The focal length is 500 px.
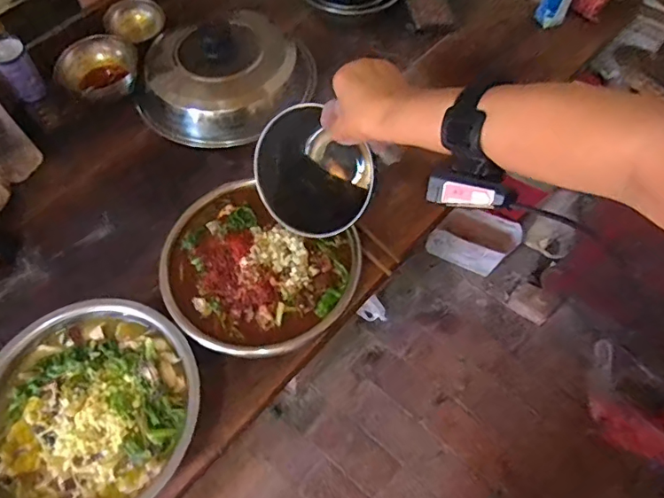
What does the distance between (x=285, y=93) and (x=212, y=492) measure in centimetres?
98.7

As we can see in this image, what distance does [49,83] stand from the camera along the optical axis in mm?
926

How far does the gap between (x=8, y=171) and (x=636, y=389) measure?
58.65 inches

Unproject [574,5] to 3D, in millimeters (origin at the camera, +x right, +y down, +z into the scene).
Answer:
(508, -513, 1078)

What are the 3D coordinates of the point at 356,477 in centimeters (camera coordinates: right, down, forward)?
(6.3, 60.2, 131.4)

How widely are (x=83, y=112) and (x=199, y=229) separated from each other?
0.437 m

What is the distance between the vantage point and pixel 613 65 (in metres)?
1.100

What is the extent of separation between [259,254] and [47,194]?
471 mm

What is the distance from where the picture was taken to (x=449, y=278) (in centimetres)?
160.3

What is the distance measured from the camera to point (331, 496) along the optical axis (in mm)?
1280

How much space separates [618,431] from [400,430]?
54.7 centimetres

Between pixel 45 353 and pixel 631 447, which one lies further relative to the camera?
pixel 631 447

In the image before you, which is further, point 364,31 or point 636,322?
point 636,322

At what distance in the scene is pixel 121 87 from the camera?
95.9 cm

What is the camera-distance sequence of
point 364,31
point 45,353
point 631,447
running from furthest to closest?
point 631,447
point 364,31
point 45,353

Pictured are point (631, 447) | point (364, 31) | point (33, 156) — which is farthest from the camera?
point (631, 447)

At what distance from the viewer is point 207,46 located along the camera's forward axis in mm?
939

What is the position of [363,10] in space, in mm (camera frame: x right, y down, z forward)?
(68, -519, 1084)

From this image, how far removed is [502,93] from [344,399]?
1164mm

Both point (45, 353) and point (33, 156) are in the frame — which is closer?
point (45, 353)

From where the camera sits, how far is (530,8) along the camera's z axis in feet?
3.612

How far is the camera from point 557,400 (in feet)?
4.551

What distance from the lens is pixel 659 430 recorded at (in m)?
1.272
